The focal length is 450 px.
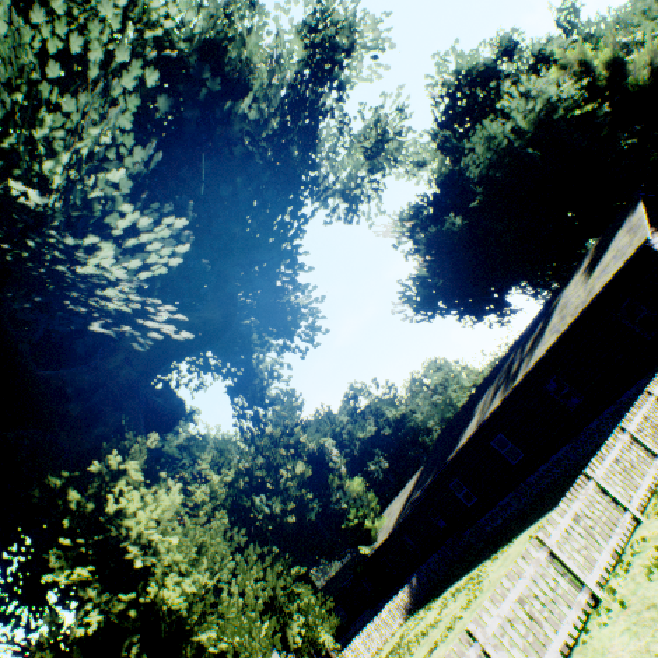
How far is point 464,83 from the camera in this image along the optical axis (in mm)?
41030

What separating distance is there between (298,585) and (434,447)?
50.5 ft

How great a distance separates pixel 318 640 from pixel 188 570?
55.5 ft

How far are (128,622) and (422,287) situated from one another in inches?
1331

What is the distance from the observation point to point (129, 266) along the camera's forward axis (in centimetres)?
1064

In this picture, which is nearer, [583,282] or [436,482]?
[583,282]

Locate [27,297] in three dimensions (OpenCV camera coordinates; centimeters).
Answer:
(-921, -99, 1301)

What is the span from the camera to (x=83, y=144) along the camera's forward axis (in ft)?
30.8

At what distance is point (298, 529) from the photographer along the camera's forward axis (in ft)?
145

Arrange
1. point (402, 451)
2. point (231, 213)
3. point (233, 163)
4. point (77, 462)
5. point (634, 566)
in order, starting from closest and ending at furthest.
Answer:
point (634, 566) → point (77, 462) → point (233, 163) → point (231, 213) → point (402, 451)

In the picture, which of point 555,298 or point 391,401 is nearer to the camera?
point 555,298

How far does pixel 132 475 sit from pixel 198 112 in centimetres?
1479

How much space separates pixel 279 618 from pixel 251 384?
1291 centimetres

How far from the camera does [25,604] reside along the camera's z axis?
64.6ft

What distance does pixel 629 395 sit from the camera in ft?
68.3

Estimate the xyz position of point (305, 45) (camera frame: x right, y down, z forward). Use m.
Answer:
(-1.26, -14.65, 22.20)

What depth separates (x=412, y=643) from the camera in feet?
65.9

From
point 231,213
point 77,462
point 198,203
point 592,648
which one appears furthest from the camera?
point 231,213

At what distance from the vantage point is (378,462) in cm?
5346

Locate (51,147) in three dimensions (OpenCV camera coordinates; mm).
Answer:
(-6160, -4021, 9287)

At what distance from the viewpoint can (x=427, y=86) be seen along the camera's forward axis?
135ft

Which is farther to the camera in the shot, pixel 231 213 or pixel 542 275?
pixel 542 275

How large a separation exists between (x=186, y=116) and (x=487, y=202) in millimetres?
23394
